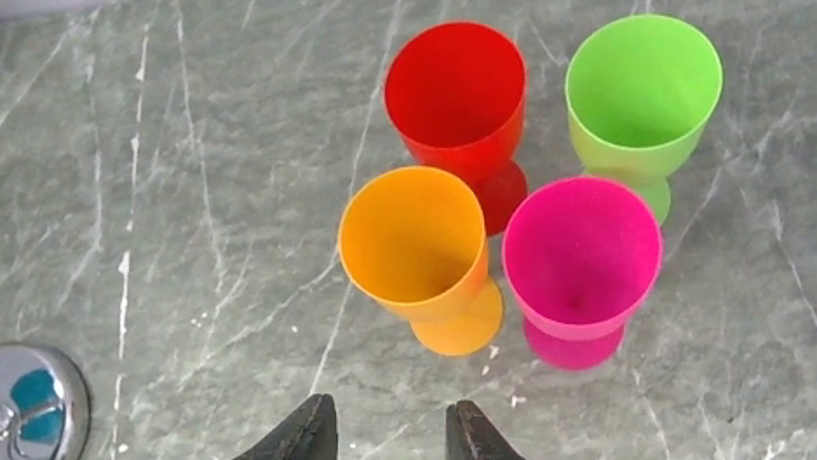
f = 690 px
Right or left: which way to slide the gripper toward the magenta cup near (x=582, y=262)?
right
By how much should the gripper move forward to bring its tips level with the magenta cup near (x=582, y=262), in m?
0.228m
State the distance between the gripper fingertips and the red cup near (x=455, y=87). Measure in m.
0.348m
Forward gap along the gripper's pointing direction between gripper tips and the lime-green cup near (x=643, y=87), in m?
0.307m
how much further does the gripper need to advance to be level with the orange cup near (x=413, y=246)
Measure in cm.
24.7cm
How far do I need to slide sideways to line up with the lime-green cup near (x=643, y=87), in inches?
5.7in to the right
